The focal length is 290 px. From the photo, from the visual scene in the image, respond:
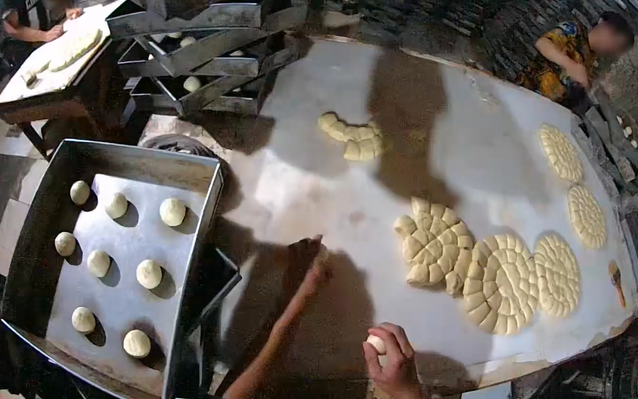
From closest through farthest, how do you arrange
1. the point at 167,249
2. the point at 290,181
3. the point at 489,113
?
the point at 167,249, the point at 290,181, the point at 489,113

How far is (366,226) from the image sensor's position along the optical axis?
0.665 meters

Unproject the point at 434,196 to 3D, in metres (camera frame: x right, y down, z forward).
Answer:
(0.298, -0.010, 0.715)

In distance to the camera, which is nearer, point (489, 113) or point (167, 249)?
point (167, 249)

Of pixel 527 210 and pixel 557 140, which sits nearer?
pixel 527 210

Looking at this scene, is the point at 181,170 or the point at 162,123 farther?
the point at 162,123

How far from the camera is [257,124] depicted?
75.7cm

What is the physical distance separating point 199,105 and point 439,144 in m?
0.709

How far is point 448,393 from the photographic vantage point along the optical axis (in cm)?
52.1

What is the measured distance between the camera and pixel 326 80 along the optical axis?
0.865m

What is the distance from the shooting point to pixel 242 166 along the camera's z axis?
699 mm

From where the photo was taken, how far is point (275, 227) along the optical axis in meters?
0.637

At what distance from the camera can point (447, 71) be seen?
3.390 feet

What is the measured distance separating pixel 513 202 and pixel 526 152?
0.910 ft

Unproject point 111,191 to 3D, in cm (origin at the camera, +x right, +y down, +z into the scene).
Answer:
(-42.1, -2.2, 48.1)

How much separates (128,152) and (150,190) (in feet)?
0.293

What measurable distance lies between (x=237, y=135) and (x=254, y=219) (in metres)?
0.246

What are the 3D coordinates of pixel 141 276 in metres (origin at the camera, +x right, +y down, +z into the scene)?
(-0.281, 0.117, 0.385)

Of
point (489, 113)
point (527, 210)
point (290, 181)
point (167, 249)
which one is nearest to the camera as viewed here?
point (167, 249)

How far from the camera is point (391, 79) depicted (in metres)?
0.924

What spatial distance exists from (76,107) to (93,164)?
90.5cm

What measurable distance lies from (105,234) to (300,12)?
328.3cm

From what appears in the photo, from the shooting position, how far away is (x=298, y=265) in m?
0.531
